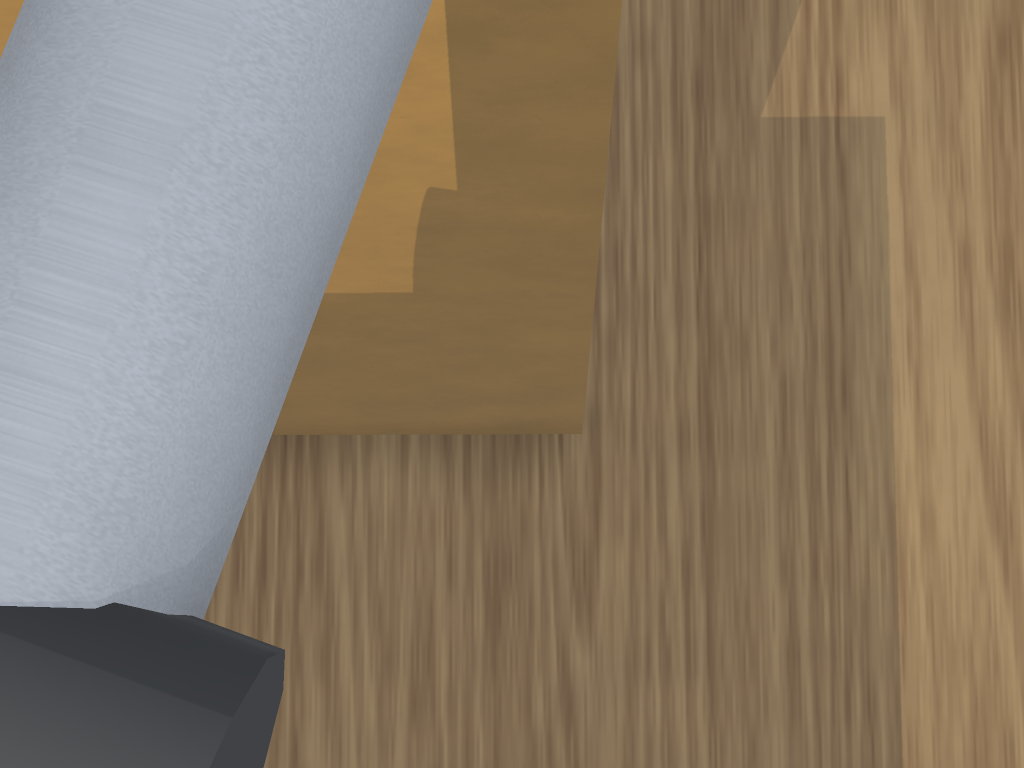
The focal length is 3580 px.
Operator: Seen from the camera, which is farther off, pixel <226, 297> or pixel <263, 516>?
Robot: pixel <263, 516>
Operator: What's the camera's distance to pixel <482, 12> (m)? Just the number.
Robot: 1.44
Operator: Depth reading at pixel <650, 548> (m)? Just the number.
Robot: 2.22
Operator: Which is nearer to the camera, would you say: pixel <314, 736> or pixel <233, 405>?
Robot: pixel <233, 405>
Operator: Tell me if pixel <978, 560> is nearer to the camera than 0.92 meters. Reply YES or NO.
Robot: NO
Operator: Between pixel <226, 297> and pixel <233, 405>, what's the distance (m)? Just the number.
Robot: 0.02
Operator: Report the point-to-point distance between pixel <482, 12> and pixel <978, 560>. (in m) Just the number.
Robot: 0.87
